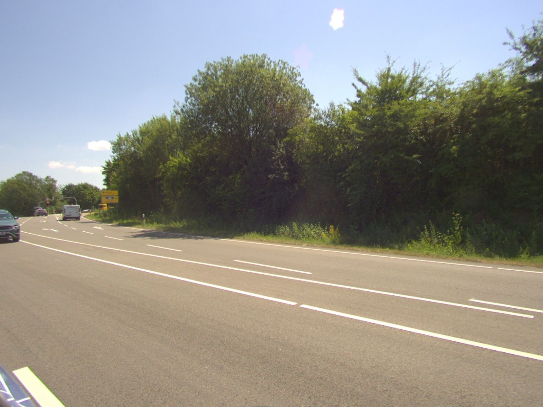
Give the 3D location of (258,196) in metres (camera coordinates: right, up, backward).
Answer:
(-0.92, 0.45, -23.39)

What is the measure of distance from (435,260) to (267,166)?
1231cm

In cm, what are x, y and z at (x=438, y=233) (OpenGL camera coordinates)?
(690, -119, -1418)

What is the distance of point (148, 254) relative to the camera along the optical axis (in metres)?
11.5

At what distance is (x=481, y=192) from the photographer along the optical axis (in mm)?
14299

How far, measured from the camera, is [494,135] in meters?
12.4

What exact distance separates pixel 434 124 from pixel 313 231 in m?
7.05

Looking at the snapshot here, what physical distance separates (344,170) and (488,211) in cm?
713

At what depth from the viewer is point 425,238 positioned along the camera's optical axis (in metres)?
13.4

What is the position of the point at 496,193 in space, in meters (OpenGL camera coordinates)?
(9.28, 0.40, -14.19)

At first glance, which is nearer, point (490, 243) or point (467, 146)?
point (490, 243)

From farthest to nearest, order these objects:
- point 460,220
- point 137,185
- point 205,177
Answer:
1. point 137,185
2. point 205,177
3. point 460,220

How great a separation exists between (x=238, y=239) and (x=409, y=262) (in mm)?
8953

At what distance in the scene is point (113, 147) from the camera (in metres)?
41.1

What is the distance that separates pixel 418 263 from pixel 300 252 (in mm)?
3823

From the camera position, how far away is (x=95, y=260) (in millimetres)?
10263

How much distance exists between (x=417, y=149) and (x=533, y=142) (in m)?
4.44

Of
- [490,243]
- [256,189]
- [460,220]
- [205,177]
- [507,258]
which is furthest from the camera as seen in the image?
[205,177]

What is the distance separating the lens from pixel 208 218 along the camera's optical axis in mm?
25935

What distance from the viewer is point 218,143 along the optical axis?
25.7m

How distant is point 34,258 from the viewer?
1084cm

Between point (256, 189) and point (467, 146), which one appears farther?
point (256, 189)

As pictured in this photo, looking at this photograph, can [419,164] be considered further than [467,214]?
Yes
